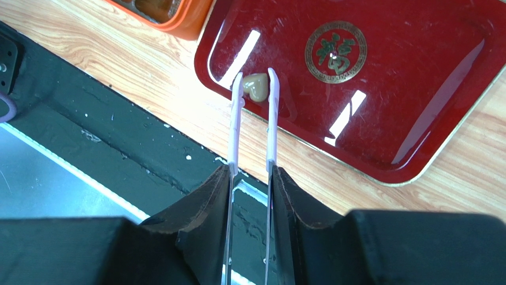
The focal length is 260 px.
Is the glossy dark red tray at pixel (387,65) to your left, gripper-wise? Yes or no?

No

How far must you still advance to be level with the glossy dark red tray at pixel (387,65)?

Roughly 0.117 m.

